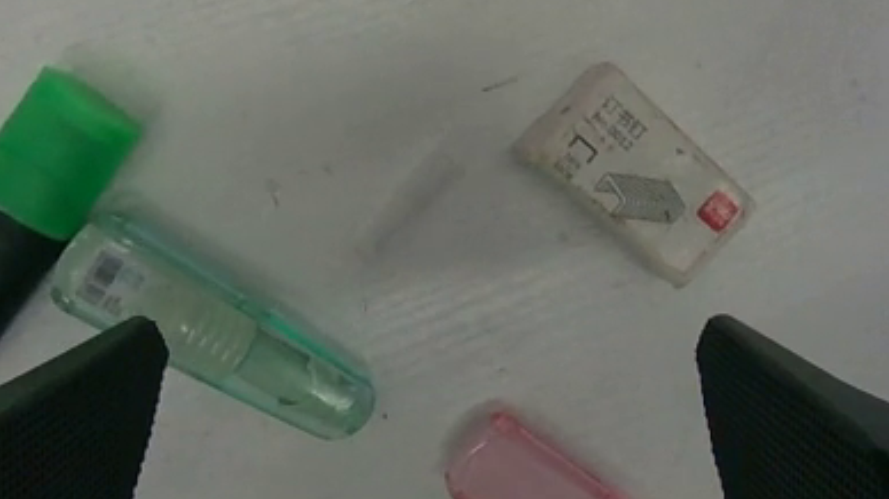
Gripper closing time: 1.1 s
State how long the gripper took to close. The gripper took 1.1 s to close.
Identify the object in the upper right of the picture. It is a small box of staples.
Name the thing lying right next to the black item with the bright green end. the clear teal plastic item
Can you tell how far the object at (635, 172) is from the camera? Around 22.0 cm
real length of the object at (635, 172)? Around 5.6 cm
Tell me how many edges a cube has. 12 edges
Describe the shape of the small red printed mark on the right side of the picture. The red mark is roughly square with rounded corners.
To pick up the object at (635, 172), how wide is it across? Around 3.0 cm
